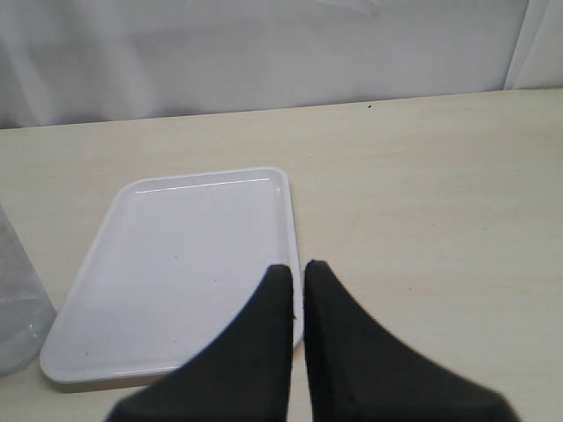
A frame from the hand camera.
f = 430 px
camera-to-spot at <127, 51> distance:
26.1 in
tray position in the image:
<175, 265>
distance from the spot at <242, 371> to the spot at <468, 69>:
28.1 in
